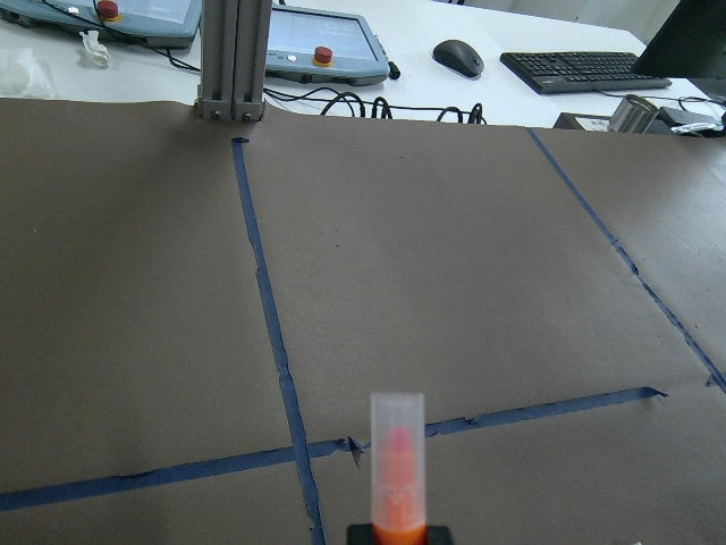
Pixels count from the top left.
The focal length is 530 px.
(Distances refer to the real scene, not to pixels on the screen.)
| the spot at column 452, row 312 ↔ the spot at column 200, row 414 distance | 22.7 cm |
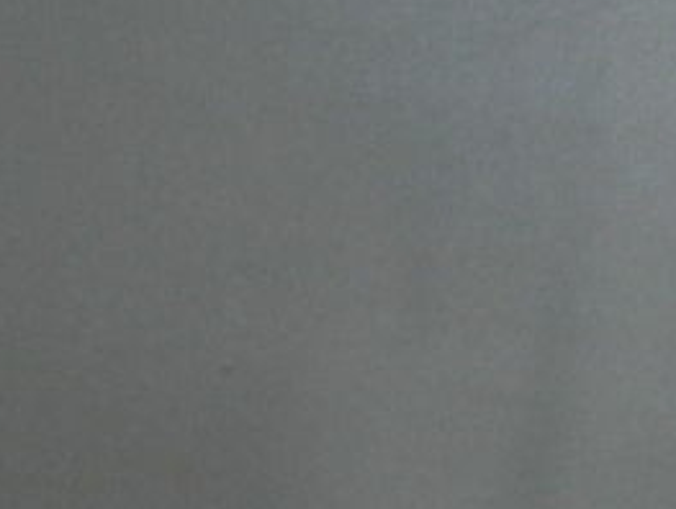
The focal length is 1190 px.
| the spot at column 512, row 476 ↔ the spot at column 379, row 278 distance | 6.5 cm |
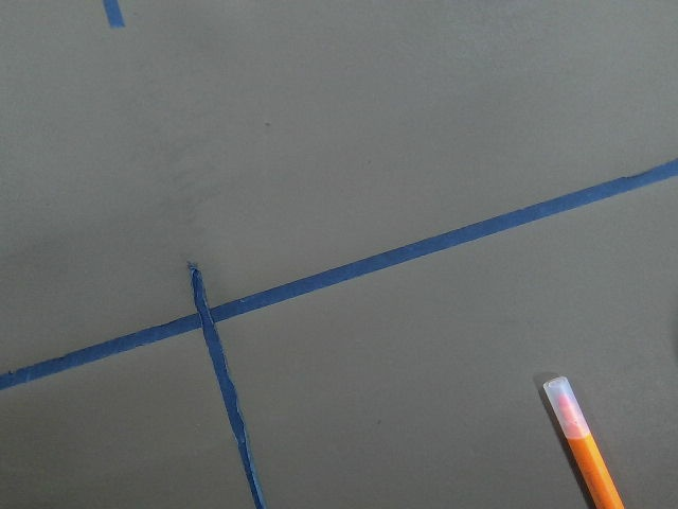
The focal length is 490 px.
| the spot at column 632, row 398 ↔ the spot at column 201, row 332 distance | 28.7 cm |
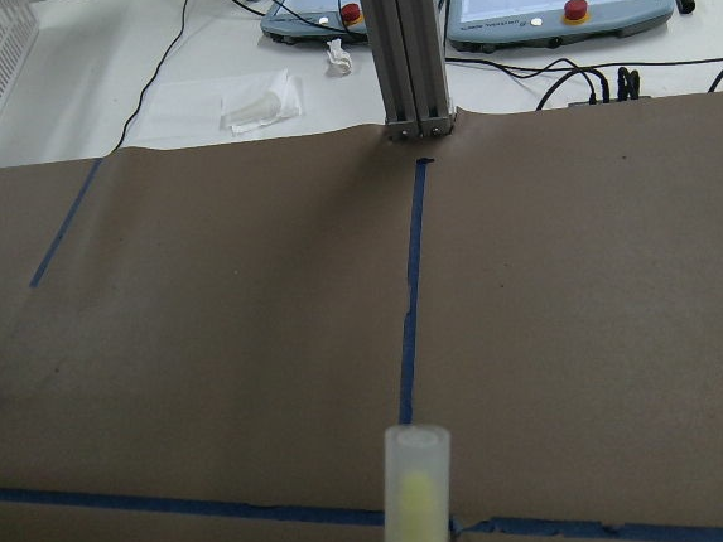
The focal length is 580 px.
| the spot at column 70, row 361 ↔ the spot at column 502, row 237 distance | 40.6 cm |
